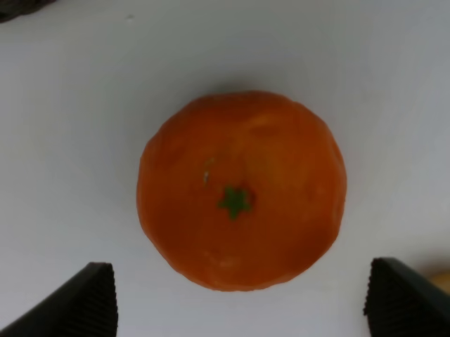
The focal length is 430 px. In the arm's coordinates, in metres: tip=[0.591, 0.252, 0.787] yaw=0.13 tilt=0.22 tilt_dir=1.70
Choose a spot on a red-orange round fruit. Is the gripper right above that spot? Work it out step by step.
Red-orange round fruit: at (242, 182)
Going straight down, the gripper lands at: (238, 249)
Offset right in the picture ≈ 0.002 m
Offset up in the picture ≈ 0.023 m
Picture right, in the arm's axes = (cos(yaw), sin(yaw)) = (cos(0.13), sin(0.13)) = (0.992, 0.130)
Picture up, in the arm's axes = (-sin(yaw), cos(yaw)) = (-0.130, 0.992)
Move = offset right · picture right + offset up · picture up = 0.002 · (0.992, 0.130) + 0.023 · (-0.130, 0.992) = (-0.001, 0.023) m
Goal = tip + move = (0.591, 0.252) + (-0.001, 0.023) = (0.590, 0.275) m
Length of the move = √((-0.001)² + 0.023²) = 0.023 m
Lined up (within 0.02 m)? 0.023 ≥ 0.02, so no
